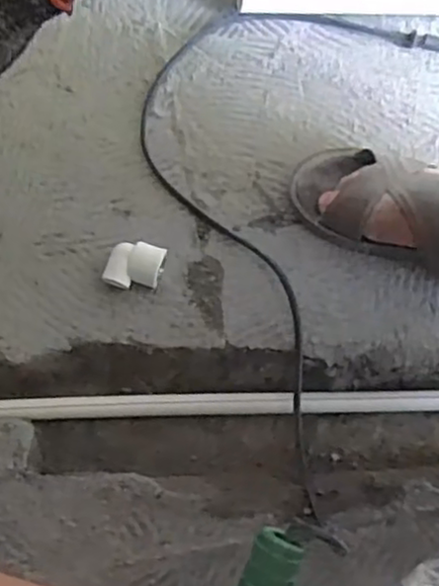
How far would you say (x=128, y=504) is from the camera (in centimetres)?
61.4

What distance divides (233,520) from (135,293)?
0.742 feet

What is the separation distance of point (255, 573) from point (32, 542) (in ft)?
0.715

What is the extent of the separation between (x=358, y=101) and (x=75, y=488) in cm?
49.8

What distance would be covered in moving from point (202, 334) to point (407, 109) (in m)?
0.342

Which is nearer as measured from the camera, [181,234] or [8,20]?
[8,20]

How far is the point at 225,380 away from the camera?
70.6 cm

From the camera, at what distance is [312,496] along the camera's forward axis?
653 millimetres

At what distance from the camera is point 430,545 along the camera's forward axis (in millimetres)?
632

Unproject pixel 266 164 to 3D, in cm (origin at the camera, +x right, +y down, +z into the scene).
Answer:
(4.7, -13.3, 74.3)

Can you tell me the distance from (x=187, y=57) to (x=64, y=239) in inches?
9.92

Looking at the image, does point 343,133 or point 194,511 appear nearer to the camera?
point 194,511

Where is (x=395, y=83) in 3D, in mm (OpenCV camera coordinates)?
(190, -228, 790)

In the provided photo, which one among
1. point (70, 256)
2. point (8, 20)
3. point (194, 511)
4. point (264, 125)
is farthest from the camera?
point (264, 125)

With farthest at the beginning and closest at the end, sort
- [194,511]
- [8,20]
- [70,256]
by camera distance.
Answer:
1. [70,256]
2. [194,511]
3. [8,20]

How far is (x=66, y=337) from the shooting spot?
0.658 metres

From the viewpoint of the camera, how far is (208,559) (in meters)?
0.608

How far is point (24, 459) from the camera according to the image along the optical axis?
2.013 ft

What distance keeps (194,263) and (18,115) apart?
0.237 meters

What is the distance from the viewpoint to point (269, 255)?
0.708 metres

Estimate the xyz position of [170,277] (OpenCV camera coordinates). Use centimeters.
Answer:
(-4.9, -1.5, 69.1)

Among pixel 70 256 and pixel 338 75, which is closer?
pixel 70 256

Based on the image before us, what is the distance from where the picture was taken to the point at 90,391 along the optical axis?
680mm
